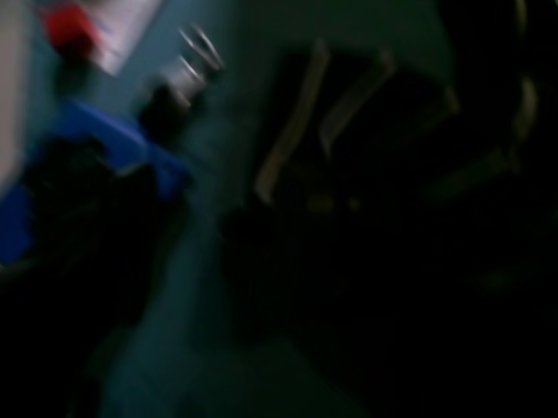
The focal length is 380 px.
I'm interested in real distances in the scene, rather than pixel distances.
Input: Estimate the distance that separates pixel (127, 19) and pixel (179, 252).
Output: Straight line: 20.1 cm.
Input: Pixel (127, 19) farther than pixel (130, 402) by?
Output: The gap is 6.7 cm.
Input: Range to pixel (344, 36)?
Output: Depth: 28.5 cm.
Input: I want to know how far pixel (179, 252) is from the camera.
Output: Around 25.7 cm.
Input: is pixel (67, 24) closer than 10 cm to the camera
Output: nope
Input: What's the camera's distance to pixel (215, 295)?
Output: Roughly 24.9 cm.
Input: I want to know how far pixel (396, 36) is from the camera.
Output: The depth is 28.1 cm.
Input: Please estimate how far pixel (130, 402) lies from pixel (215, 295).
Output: That's roughly 9.1 cm.
